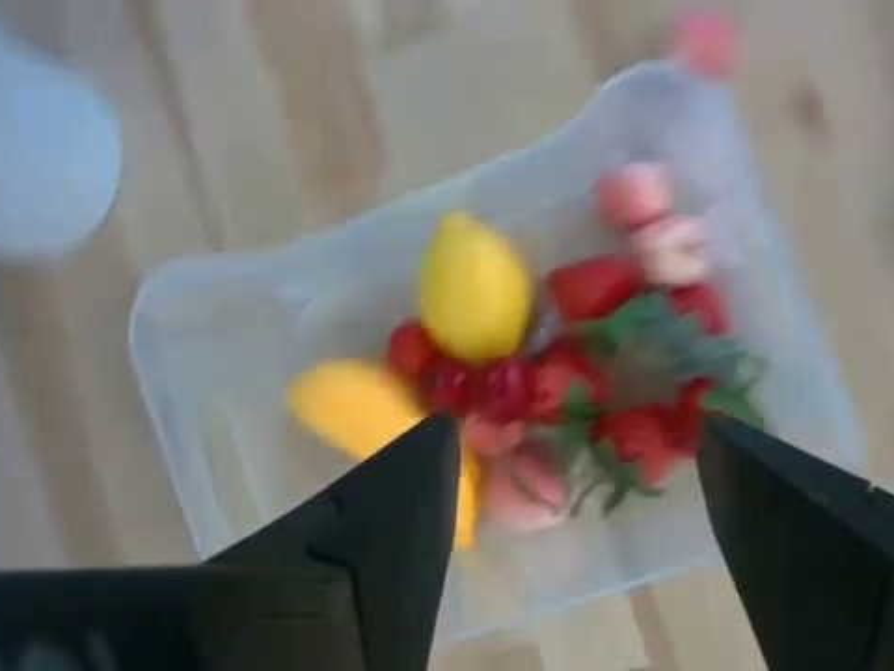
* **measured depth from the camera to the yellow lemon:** 21.7 centimetres.
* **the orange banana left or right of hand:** Left.
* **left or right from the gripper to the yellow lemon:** Left.
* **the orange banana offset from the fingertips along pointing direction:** 10.9 centimetres.
